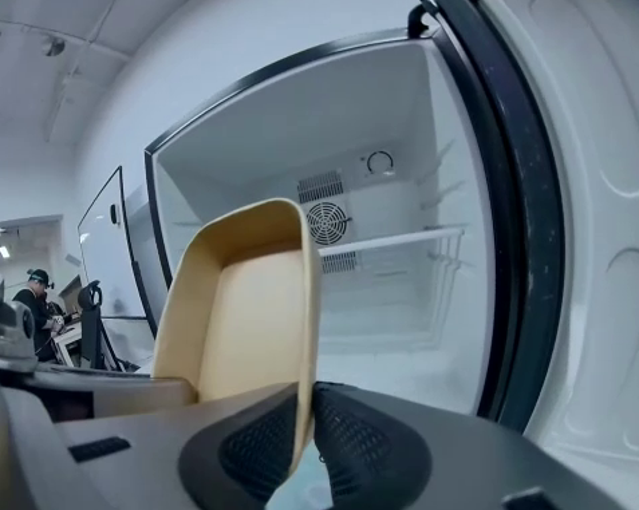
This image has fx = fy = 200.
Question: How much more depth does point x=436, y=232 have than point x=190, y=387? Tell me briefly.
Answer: by 8.1 cm

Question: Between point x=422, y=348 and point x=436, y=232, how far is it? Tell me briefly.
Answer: Somewhere around 25.1 cm.

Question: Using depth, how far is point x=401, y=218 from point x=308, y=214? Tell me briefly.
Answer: About 17.5 cm apart.

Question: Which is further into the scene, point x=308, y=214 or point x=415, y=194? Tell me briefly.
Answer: Point x=308, y=214 sits farther back.

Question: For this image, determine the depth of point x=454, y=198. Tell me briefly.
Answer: Around 19.5 cm.

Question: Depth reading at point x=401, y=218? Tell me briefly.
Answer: Maybe 35.7 cm.

